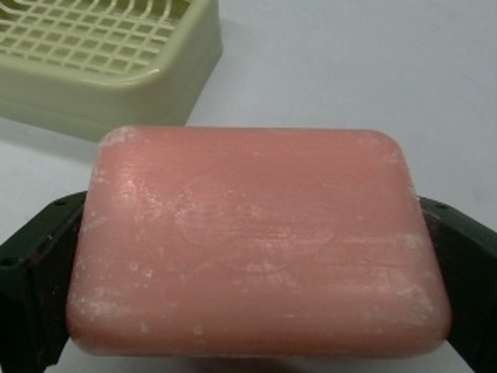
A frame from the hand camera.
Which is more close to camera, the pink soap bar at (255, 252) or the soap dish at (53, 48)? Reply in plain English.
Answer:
The pink soap bar is nearer.
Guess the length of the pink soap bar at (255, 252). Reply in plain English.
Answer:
Best guess, 2.8 inches.
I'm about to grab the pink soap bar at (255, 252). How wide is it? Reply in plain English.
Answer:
roughly 1.9 inches
